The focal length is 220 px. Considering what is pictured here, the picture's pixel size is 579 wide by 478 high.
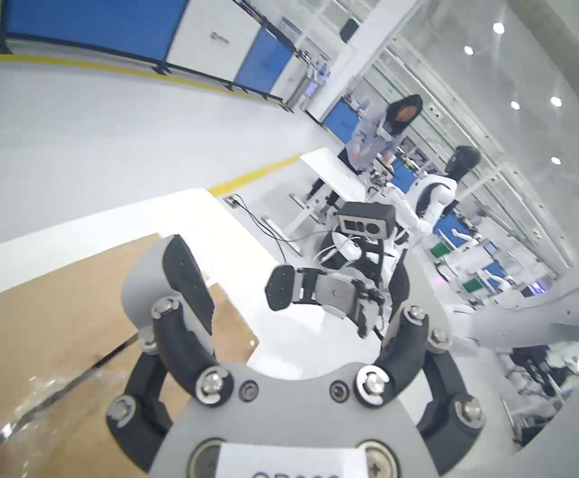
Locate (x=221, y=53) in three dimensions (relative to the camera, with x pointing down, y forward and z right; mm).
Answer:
(-2602, 2895, -1034)

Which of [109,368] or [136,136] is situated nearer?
[109,368]

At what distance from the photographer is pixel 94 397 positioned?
0.615 ft

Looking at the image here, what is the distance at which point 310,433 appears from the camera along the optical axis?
0.049 m

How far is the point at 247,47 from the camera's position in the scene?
313.6cm

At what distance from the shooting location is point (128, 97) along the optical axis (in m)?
1.771

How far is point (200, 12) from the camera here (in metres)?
2.215

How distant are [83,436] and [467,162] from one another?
2.102 meters

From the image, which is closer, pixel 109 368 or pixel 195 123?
pixel 109 368

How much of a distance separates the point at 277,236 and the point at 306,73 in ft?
17.142

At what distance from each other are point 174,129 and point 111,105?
0.477 m

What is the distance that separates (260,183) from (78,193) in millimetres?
1516

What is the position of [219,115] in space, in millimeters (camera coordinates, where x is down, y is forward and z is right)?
(-1591, 2714, -970)

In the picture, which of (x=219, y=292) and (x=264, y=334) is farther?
(x=264, y=334)

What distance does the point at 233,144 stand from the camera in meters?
2.478

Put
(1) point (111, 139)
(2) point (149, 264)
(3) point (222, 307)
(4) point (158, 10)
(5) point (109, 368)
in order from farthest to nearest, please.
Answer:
(4) point (158, 10), (1) point (111, 139), (3) point (222, 307), (5) point (109, 368), (2) point (149, 264)

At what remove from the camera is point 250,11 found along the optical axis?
2687 millimetres

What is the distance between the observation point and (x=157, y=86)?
2.199 m

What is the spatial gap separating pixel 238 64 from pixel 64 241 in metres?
4.054

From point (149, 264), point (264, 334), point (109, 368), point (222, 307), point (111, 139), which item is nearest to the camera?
point (149, 264)

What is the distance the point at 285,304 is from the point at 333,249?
1.671m

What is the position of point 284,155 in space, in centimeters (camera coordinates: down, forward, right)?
(-127.5, 325.7, -15.5)

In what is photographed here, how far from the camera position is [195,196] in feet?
2.205
